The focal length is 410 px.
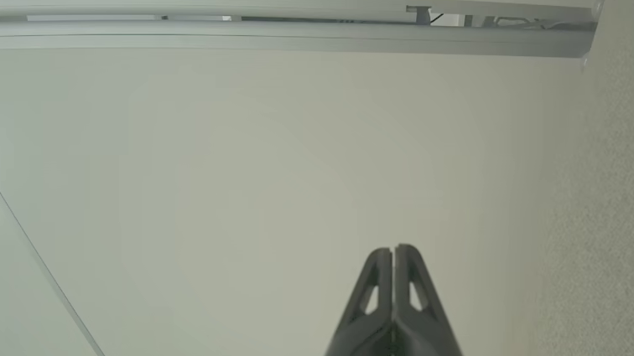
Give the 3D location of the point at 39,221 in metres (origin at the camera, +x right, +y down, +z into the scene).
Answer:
(-0.481, 0.077, 0.810)

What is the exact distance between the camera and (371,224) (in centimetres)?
72.5

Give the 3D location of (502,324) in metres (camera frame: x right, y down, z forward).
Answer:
(0.390, 0.311, 0.822)

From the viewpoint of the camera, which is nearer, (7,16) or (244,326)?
(7,16)

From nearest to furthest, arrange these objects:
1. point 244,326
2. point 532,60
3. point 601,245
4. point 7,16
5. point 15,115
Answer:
point 601,245, point 532,60, point 7,16, point 15,115, point 244,326

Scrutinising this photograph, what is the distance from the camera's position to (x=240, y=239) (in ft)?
2.55

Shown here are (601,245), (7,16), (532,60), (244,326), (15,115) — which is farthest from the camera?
(244,326)

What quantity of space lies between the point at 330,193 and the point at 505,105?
1.020 feet

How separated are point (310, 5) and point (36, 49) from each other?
14.99 inches

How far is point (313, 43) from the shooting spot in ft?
1.91

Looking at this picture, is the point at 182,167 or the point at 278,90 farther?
the point at 182,167

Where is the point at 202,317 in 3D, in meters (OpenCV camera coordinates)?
(-0.232, 0.289, 0.905)

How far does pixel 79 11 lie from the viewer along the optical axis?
590 mm

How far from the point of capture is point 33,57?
0.64 metres

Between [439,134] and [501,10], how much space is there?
192mm

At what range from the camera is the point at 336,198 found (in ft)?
2.32

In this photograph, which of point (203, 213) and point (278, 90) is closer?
point (278, 90)

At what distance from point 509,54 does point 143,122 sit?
0.54 m

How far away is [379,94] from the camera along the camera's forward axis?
0.60 m

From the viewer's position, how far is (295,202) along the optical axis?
2.364ft

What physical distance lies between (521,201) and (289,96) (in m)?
0.42

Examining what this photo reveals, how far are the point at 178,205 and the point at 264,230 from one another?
149 millimetres

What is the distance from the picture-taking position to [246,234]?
77.0cm
